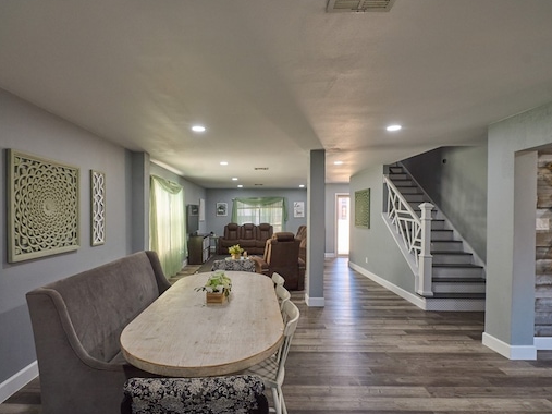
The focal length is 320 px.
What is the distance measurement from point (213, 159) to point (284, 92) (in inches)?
123

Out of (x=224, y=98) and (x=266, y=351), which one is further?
(x=224, y=98)

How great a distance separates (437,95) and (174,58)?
195 cm

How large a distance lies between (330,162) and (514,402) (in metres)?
4.15

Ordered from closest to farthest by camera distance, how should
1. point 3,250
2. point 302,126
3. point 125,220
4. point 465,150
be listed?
point 3,250, point 302,126, point 125,220, point 465,150

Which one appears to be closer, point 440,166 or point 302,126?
point 302,126

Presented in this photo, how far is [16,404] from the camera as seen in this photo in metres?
2.11

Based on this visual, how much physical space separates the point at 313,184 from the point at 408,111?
6.29ft

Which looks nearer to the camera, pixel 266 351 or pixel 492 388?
pixel 266 351

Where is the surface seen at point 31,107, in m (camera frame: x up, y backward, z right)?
(0.83, -2.53, -2.04)

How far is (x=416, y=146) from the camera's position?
176 inches

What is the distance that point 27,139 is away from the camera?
2.48 meters

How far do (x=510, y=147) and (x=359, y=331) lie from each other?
2406 mm

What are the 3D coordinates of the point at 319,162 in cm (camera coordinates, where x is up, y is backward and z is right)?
(63, -465, 61)

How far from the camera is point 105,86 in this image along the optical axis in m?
2.22

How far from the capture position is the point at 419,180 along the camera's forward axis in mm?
7090

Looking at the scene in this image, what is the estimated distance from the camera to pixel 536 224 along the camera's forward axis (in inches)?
128

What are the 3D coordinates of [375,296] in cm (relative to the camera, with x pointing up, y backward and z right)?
(-148, -527, 160)

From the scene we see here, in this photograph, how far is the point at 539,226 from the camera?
10.9ft

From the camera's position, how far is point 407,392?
2459 mm

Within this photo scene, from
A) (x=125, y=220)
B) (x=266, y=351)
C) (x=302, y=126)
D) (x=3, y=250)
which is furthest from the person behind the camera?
(x=125, y=220)

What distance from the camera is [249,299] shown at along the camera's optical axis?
2.26 metres

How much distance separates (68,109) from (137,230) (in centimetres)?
228
